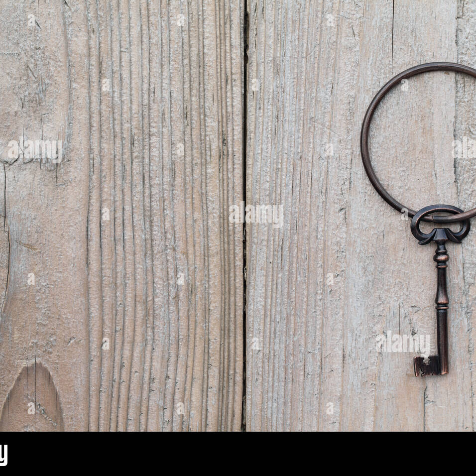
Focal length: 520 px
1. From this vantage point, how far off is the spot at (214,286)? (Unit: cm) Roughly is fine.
26 centimetres
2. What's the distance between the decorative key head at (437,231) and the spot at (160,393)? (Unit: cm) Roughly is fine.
16 centimetres
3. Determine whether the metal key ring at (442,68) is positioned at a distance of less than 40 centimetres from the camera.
yes
